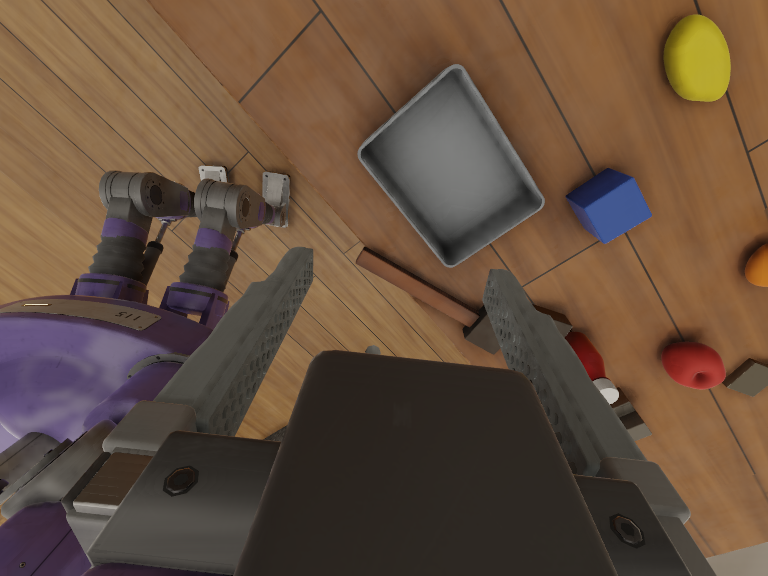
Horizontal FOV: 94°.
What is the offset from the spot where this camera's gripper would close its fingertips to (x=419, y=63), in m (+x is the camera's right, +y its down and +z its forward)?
(0.027, -0.211, 0.180)

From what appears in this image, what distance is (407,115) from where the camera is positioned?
0.368 m

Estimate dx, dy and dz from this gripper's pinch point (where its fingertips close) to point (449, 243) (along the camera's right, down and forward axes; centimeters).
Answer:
(7.2, -4.7, 26.5)

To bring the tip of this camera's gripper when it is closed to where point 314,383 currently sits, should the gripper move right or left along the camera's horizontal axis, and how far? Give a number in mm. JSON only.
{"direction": "left", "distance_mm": 16}

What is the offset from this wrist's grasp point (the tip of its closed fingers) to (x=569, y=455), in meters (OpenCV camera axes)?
(0.036, 0.045, -0.085)

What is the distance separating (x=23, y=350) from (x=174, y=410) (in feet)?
2.242

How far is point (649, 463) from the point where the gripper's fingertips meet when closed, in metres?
0.113

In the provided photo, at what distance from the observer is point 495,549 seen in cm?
3.0

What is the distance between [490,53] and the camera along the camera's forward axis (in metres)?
0.342

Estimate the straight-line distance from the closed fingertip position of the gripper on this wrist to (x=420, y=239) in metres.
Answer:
0.275

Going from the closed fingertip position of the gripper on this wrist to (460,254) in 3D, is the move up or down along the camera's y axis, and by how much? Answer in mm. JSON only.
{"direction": "up", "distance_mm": 31}

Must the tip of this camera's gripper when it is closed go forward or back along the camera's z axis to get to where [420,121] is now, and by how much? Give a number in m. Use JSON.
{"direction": "forward", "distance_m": 0.202}

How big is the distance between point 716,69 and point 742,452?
0.615 meters

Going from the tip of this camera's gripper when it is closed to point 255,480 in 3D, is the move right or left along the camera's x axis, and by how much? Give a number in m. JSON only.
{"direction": "left", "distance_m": 0.027}

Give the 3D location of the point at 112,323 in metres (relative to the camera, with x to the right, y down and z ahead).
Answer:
(-0.409, 0.053, 0.541)

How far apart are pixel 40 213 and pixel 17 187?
9.8 centimetres

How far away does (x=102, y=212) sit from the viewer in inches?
49.11

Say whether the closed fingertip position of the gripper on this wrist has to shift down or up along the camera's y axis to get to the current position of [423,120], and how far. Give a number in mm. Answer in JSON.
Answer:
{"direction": "up", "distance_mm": 166}

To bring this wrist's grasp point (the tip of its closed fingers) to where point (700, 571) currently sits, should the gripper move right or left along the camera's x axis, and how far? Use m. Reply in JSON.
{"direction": "right", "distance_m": 0.045}

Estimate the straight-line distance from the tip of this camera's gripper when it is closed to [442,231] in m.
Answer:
0.272
